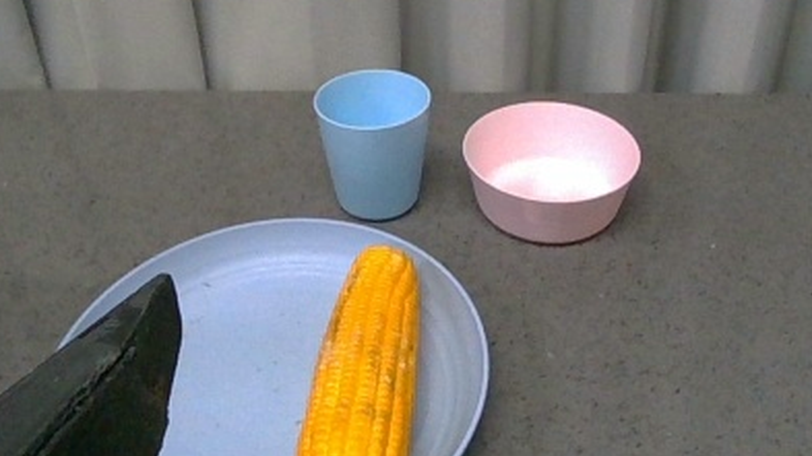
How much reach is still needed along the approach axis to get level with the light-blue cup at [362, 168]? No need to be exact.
About 37 centimetres.

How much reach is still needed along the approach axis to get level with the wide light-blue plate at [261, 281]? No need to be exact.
About 31 centimetres.

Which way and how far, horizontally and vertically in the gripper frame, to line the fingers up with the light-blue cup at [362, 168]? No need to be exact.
The sideways and vertical offset from the gripper's axis to the light-blue cup at [362, 168] is 6 centimetres to the left and 23 centimetres down.

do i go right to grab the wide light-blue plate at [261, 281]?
No.

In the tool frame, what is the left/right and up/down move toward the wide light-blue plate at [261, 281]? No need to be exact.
Go 11 centimetres to the left and 27 centimetres down.

